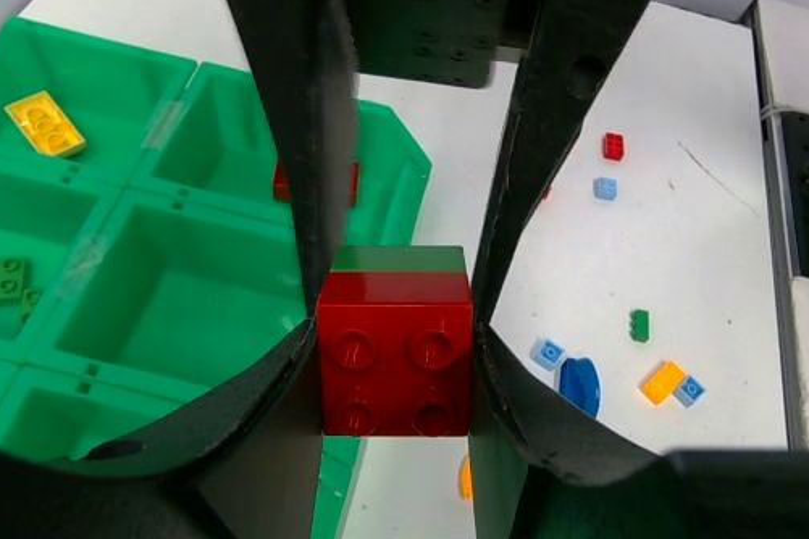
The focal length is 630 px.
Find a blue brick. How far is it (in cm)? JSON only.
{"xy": [688, 391], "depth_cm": 45.0}
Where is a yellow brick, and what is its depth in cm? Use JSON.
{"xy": [42, 121], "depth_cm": 47.9}
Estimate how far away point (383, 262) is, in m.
0.152
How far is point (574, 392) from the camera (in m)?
0.430
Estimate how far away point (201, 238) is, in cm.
40.4
